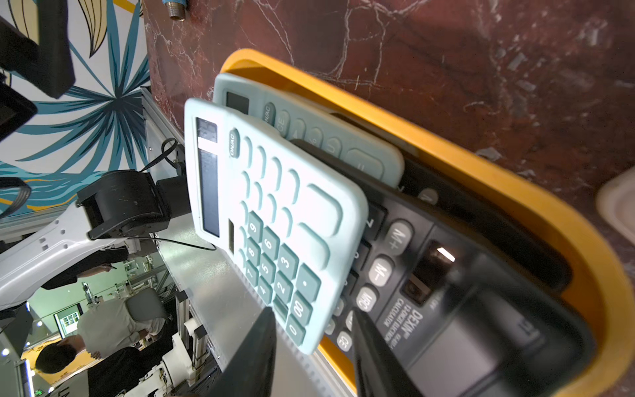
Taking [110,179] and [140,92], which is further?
[140,92]

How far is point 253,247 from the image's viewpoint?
0.512ft

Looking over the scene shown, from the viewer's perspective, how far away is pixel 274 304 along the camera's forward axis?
0.506ft

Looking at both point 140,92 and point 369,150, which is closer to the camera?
point 369,150

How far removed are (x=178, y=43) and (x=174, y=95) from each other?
0.09m

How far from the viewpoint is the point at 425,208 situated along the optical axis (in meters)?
0.10

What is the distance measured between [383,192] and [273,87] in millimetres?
104

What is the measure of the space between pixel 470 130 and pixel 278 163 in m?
0.11

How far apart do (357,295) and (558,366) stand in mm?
80

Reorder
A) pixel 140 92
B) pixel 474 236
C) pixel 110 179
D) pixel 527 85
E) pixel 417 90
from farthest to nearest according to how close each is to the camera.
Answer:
1. pixel 140 92
2. pixel 110 179
3. pixel 417 90
4. pixel 527 85
5. pixel 474 236

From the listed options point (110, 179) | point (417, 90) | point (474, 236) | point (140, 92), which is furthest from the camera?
point (140, 92)

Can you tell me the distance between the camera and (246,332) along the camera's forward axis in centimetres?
45.2

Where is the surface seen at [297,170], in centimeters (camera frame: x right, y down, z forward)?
(-0.7, -1.1, 10.9)

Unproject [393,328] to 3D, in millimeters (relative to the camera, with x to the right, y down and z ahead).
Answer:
(44, 67, 120)

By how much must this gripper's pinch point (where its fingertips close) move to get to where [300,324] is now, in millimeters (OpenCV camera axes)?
(-8, 23, 42)

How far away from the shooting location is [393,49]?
0.477 ft

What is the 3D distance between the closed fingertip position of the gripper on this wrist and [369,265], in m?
0.04

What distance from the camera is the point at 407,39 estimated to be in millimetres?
139

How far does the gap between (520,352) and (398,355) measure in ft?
0.20

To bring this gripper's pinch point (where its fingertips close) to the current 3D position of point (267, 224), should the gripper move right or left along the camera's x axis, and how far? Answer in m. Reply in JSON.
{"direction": "left", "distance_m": 0.028}

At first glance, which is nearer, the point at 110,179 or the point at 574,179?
the point at 574,179

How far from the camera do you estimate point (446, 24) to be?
0.12 m

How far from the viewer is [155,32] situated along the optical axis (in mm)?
389

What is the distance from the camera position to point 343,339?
14.8 cm

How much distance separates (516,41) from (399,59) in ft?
0.19

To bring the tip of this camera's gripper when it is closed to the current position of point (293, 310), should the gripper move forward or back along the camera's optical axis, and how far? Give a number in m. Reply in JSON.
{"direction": "forward", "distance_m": 0.042}

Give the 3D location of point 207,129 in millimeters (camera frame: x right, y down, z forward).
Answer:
(-72, -42, 154)
